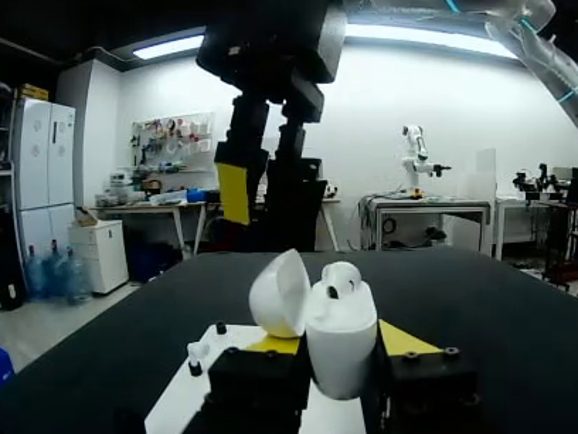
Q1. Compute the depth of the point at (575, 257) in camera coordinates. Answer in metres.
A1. 2.25

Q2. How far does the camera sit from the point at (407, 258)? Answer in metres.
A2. 0.60

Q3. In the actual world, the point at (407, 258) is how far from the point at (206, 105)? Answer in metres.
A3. 3.17

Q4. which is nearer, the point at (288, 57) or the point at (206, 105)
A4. point at (288, 57)

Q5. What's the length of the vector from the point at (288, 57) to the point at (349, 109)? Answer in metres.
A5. 3.05

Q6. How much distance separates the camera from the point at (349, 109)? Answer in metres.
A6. 2.98

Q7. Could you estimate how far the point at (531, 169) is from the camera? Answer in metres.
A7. 2.69

